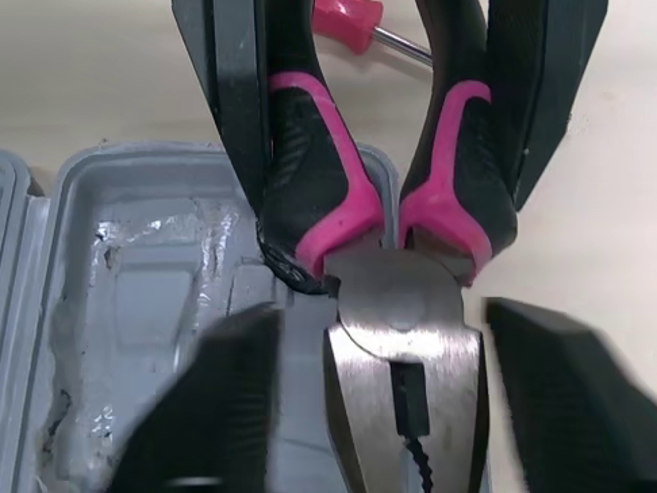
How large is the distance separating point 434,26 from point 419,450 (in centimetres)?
9.9

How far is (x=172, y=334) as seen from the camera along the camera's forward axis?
184 mm

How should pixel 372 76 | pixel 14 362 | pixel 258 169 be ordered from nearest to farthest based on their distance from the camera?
pixel 258 169, pixel 14 362, pixel 372 76

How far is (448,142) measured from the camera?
0.350ft

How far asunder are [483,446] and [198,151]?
0.154 meters

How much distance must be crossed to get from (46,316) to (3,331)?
18 millimetres

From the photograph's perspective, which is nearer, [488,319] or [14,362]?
[488,319]

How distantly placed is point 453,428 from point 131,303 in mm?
139

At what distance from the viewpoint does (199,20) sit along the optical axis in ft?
0.304

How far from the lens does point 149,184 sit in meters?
0.205

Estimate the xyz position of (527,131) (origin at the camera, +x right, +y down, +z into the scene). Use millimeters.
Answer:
(39, -22, 104)

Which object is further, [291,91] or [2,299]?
[2,299]

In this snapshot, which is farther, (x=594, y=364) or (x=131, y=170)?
(x=131, y=170)

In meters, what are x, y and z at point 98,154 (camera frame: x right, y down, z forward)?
(-0.083, -0.033, 0.191)

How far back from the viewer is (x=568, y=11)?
0.320ft

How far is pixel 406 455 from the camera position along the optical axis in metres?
0.082

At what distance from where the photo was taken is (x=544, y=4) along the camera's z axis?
9.7 centimetres

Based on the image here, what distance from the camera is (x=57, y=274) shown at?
0.589ft

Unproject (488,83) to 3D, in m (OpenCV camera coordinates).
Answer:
(0.035, -0.036, 0.117)

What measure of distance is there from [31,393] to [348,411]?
13.3 centimetres

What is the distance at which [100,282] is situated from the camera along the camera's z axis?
0.624 ft

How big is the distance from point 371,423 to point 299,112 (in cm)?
6.1

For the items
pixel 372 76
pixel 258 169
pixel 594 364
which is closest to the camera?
pixel 594 364
